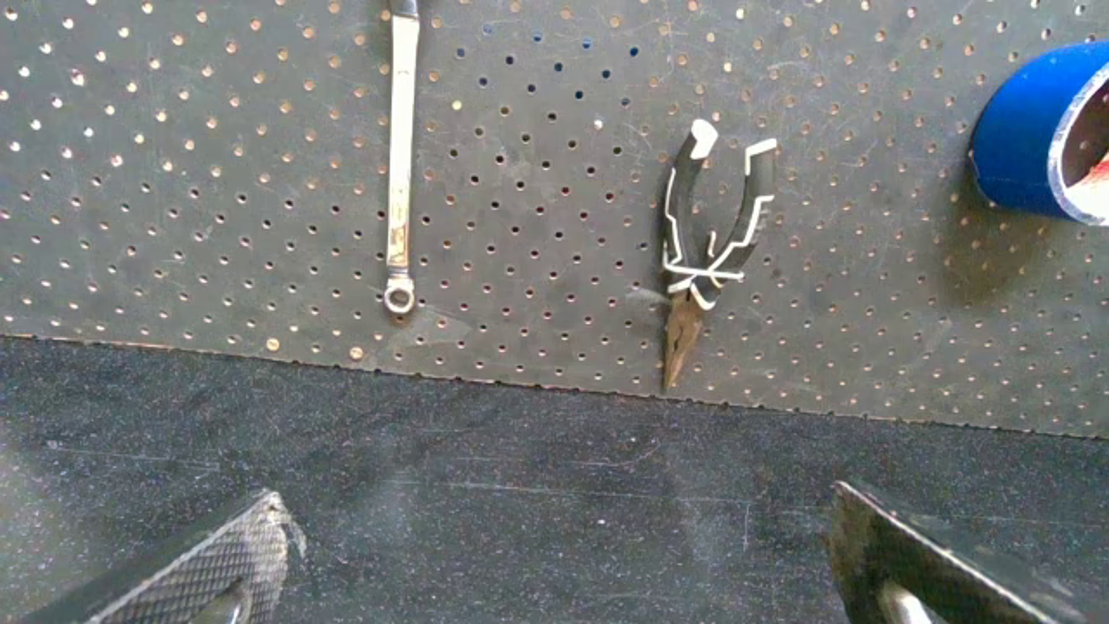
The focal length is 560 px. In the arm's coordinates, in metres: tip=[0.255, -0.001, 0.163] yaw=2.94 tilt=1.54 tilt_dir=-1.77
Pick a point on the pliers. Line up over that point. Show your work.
Pliers: at (699, 269)
Where the gripper would land: below the image
Offset right in the image ≈ 0.083 m
Offset up in the image ≈ 0.239 m
Image right, in the arm's axes = (cos(yaw), sin(yaw)) = (cos(2.94), sin(2.94)) = (-0.980, 0.200)
Image up, in the arm's axes = (-sin(yaw), cos(yaw)) = (-0.200, -0.980)
Move = offset right · image right + offset up · image up = 0.083 · (-0.980, 0.200) + 0.239 · (-0.200, -0.980) = (-0.129, -0.218) m
Goal = tip + move = (0.255, -0.001) + (-0.129, -0.218) = (0.126, -0.219) m
Length of the move = √((-0.129)² + (-0.218)²) = 0.253 m
Lined up to begin with (within 0.02 m)? 0.253 ≥ 0.02, so no
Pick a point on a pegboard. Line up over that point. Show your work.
Pegboard: at (194, 155)
Where the gripper would land: below the image
Offset right in the image ≈ -0.209 m
Offset up in the image ≈ 0.233 m
Image right, in the arm's axes = (cos(yaw), sin(yaw)) = (cos(2.94), sin(2.94)) = (-0.980, 0.200)
Image up, in the arm's axes = (-sin(yaw), cos(yaw)) = (-0.200, -0.980)
Move = offset right · image right + offset up · image up = -0.209 · (-0.980, 0.200) + 0.233 · (-0.200, -0.980) = (0.158, -0.270) m
Goal = tip + move = (0.255, -0.001) + (0.158, -0.270) = (0.413, -0.271) m
Length of the move = √(0.158² + (-0.270)²) = 0.313 m
Lined up to begin with (within 0.02 m)? 0.313 ≥ 0.02, so no
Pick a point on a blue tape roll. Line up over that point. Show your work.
Blue tape roll: at (1042, 132)
Where the gripper would land: below the image
Offset right in the image ≈ 0.230 m
Offset up in the image ≈ 0.240 m
Image right, in the arm's axes = (cos(yaw), sin(yaw)) = (cos(2.94), sin(2.94)) = (-0.980, 0.200)
Image up, in the arm's axes = (-sin(yaw), cos(yaw)) = (-0.200, -0.980)
Move = offset right · image right + offset up · image up = 0.230 · (-0.980, 0.200) + 0.240 · (-0.200, -0.980) = (-0.273, -0.189) m
Goal = tip + move = (0.255, -0.001) + (-0.273, -0.189) = (-0.018, -0.190) m
Length of the move = √((-0.273)² + (-0.189)²) = 0.332 m
Lined up to begin with (within 0.02 m)? 0.332 ≥ 0.02, so no
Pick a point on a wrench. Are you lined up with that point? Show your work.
Wrench: at (399, 224)
Where the gripper would land: below the image
Offset right in the image ≈ -0.094 m
Offset up in the image ≈ 0.239 m
Image right, in the arm's axes = (cos(yaw), sin(yaw)) = (cos(2.94), sin(2.94)) = (-0.980, 0.200)
Image up, in the arm's axes = (-sin(yaw), cos(yaw)) = (-0.200, -0.980)
Move = offset right · image right + offset up · image up = -0.094 · (-0.980, 0.200) + 0.239 · (-0.200, -0.980) = (0.044, -0.253) m
Goal = tip + move = (0.255, -0.001) + (0.044, -0.253) = (0.299, -0.254) m
Length of the move = √(0.044² + (-0.253)²) = 0.257 m
Lined up (within 0.02 m)? 0.257 ≥ 0.02, so no
